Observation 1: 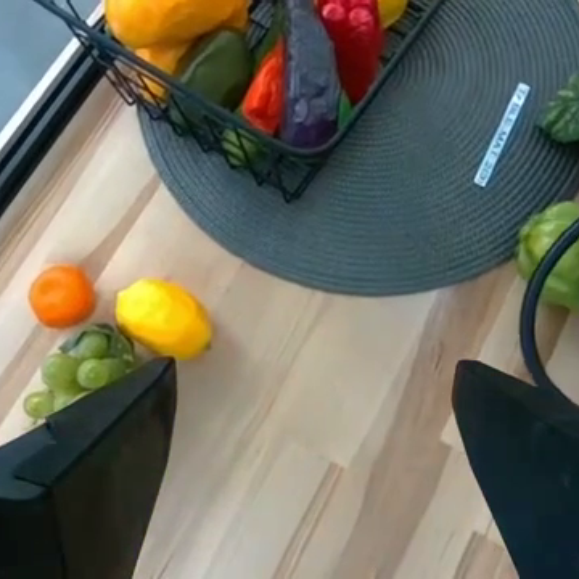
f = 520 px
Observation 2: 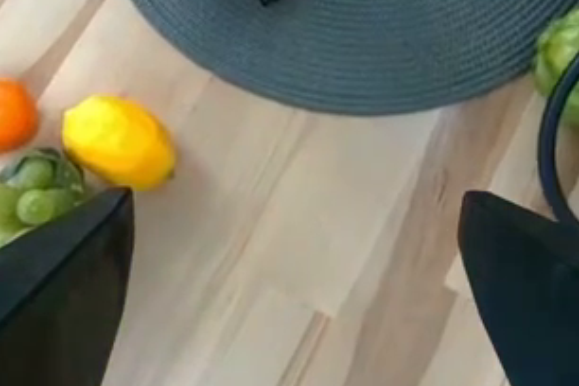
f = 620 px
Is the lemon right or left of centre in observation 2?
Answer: Left.
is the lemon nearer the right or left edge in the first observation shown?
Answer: Left.
